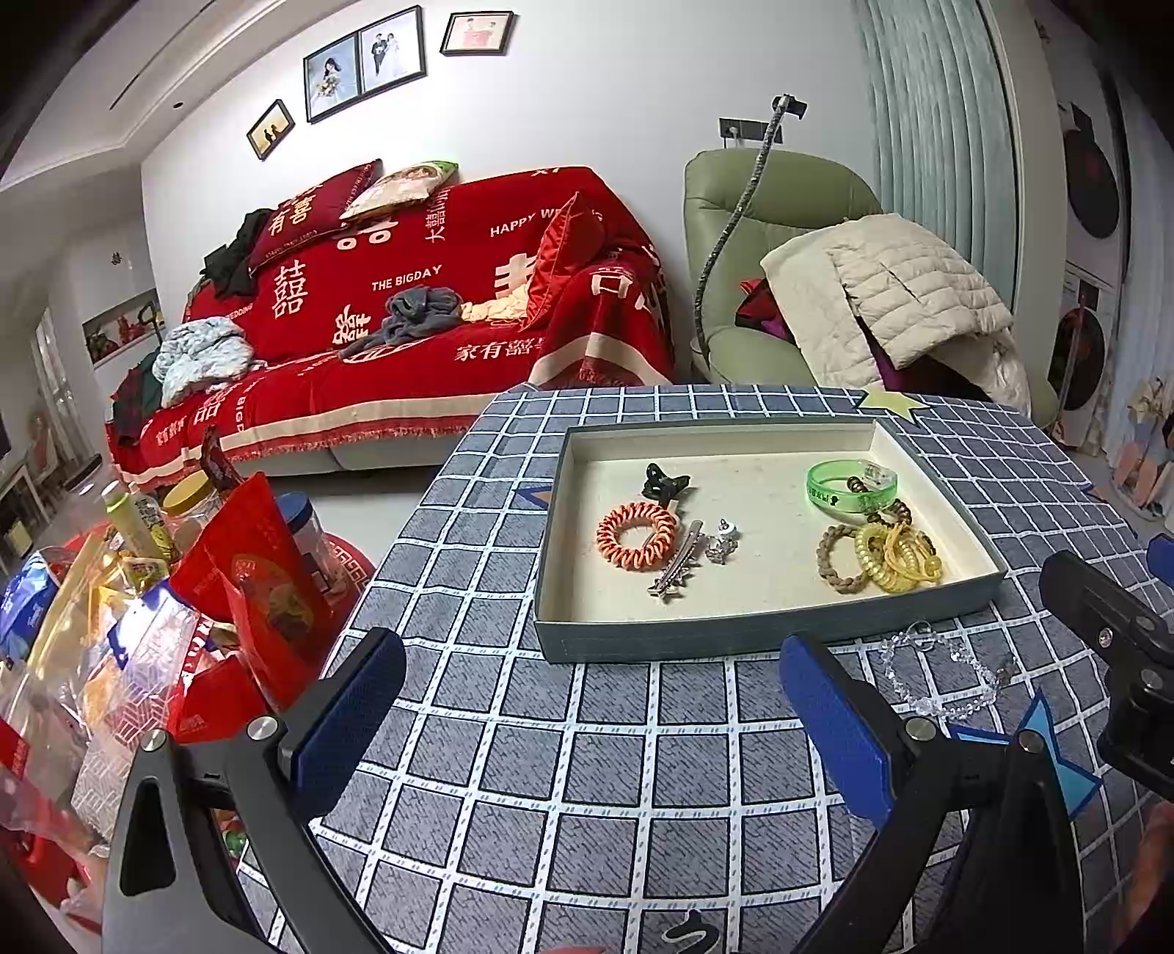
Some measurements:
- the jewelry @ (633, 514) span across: 52 mm
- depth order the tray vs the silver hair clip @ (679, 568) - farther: the tray
